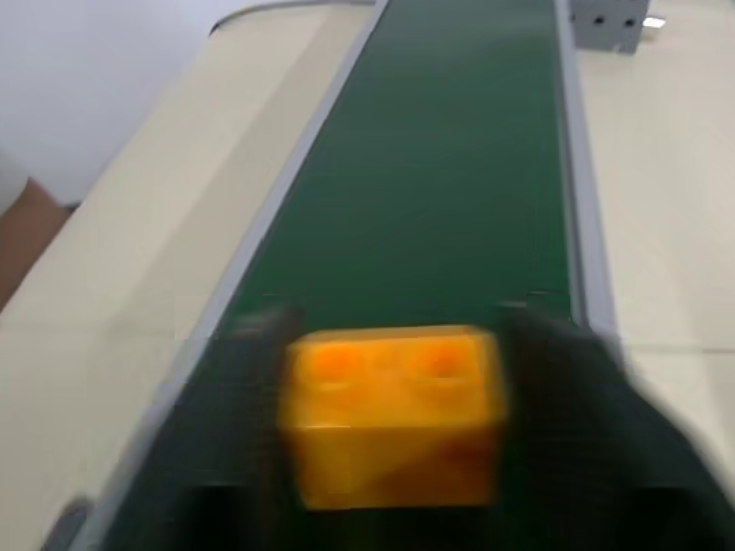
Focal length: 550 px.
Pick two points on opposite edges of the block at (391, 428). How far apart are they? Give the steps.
Actual size ≈ 3.1 cm
Endpoints: (389, 328), (394, 507)
Size in pixels = √((394 − 389)² + (507 − 328)²) = 179 px
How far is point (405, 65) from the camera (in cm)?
20.9
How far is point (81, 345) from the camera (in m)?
0.22
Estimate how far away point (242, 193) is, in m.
0.29
